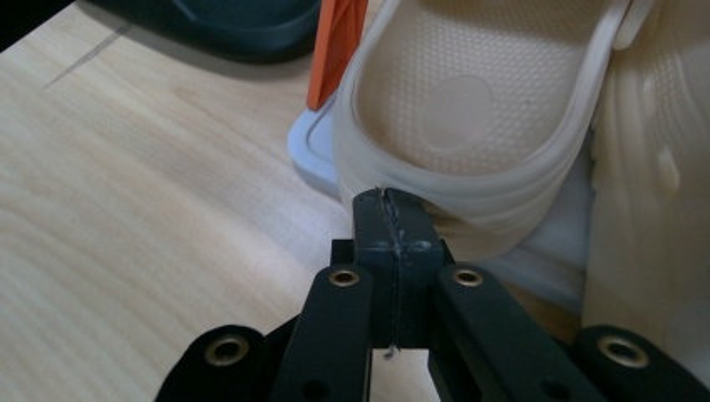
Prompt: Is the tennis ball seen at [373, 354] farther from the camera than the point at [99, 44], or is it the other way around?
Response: not in view

Prompt: From where this photo was taken, how far away is the point at [263, 173]?
Response: 18.3 centimetres

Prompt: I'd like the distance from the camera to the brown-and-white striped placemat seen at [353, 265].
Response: not in the image

